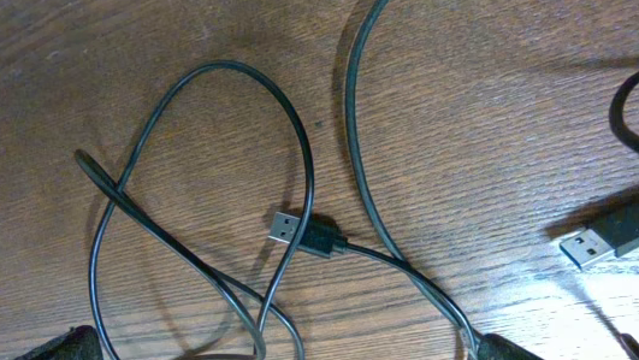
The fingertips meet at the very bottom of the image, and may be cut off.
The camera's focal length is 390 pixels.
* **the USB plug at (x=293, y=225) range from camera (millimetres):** 175
